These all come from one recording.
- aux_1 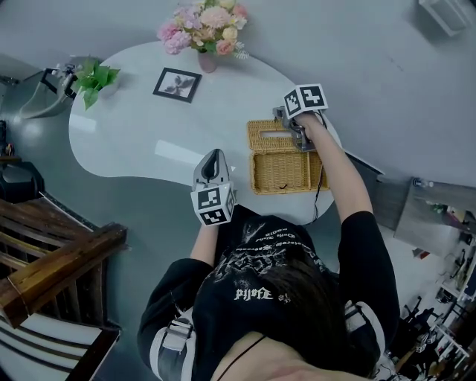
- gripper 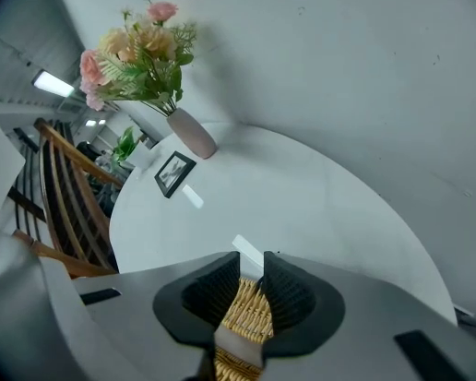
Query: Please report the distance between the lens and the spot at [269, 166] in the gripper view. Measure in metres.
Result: Approx. 0.230 m.
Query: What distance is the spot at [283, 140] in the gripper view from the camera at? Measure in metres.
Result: Approx. 0.245 m.
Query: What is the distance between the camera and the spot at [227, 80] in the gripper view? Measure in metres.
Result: Approx. 0.228 m.
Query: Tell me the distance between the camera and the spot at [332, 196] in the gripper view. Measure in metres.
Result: Approx. 0.153 m.
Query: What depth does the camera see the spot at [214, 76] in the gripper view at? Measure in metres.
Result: Approx. 0.240 m.
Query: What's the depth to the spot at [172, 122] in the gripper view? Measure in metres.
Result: Approx. 0.268 m.
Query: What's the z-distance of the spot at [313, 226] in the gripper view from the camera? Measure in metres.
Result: Approx. 0.149 m.
